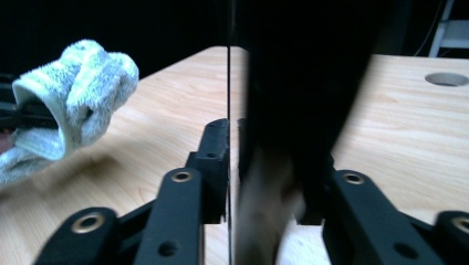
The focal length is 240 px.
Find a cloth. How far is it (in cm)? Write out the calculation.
Location: (77, 93)
Opposite edges: (33, 69), (81, 147)
Apparent size = √((81 − 33)² + (147 − 69)²) = 92 px
Physical size ≈ 7.0 cm
Distance = focal length × physical size ÷ apparent size = 240 × 7.0 ÷ 92 = 18.3 cm
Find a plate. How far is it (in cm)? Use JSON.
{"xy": [299, 83], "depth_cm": 5.3}
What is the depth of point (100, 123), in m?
0.191
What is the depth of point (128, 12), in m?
0.966
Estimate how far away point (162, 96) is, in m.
0.459
